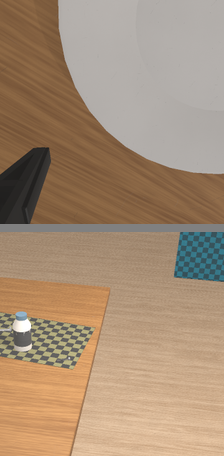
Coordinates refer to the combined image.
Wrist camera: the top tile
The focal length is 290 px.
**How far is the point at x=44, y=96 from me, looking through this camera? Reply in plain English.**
The camera is 24.1cm from the point at x=44, y=96.

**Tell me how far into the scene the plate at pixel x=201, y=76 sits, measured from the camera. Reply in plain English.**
Roughly 22.2cm from the viewpoint.

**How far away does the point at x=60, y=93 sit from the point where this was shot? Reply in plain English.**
The depth is 23.9cm.

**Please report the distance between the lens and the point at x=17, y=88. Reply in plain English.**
Somewhere near 23.8cm.

